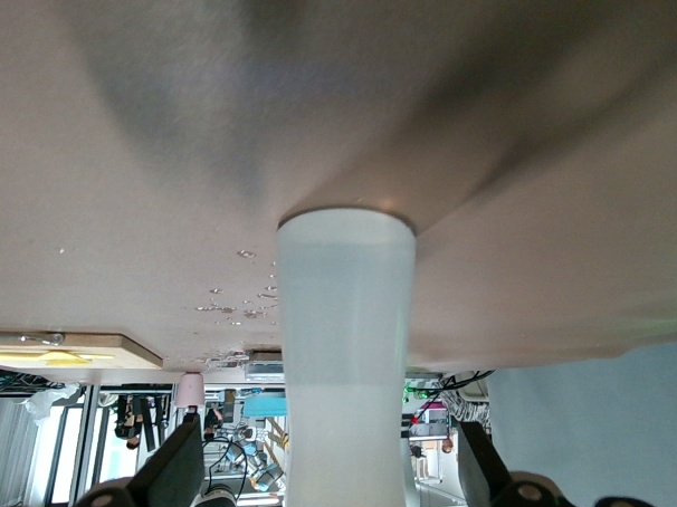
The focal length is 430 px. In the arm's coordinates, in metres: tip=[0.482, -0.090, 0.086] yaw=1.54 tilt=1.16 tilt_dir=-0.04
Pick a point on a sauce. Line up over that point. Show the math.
Sauce: pixel (344, 335)
Where the gripper would land: (335, 247)
Gap right in the picture ≈ 0.004 m
Gap up in the picture ≈ -0.008 m
Picture right, in the arm's axes = (cos(yaw), sin(yaw)) = (cos(1.54), sin(1.54)) = (0.031, 1.000)
Picture up, in the arm's axes = (-sin(yaw), cos(yaw)) = (-1.000, 0.031)
Move = gap right × picture right + gap up × picture up = 0.004 × (0.031, 1.000) + (-0.008) × (-1.000, 0.031) = (0.008, 0.004) m
New position = tip + move = (0.482, -0.090) + (0.008, 0.004) = (0.490, -0.086) m
Length of the move = √(0.008² + 0.004²) = 0.009 m
Already lined up (within 0.02 m)? 0.009 < 0.02, so yes
